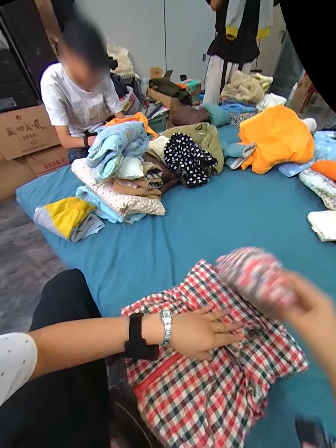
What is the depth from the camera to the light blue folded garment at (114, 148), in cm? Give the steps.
Edge pixels: (88, 166), (143, 125)
Actual span parallel to the image plane ≈ 23.8 cm
Span in the image = √((143 - 88)² + (166 - 125)²) = 69 px
Focal length ≈ 170 px
Distance = focal length · actual span / span in the image = 170 · 23.8 / 69 = 58.6 cm
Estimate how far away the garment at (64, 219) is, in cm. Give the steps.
Edge pixels: (32, 219), (101, 219)
Actual span parallel to the image plane ≈ 24.5 cm
Span in the image = 101 - 32 = 69 px
Distance = focal length · actual span / span in the image = 170 · 24.5 / 69 = 60.4 cm
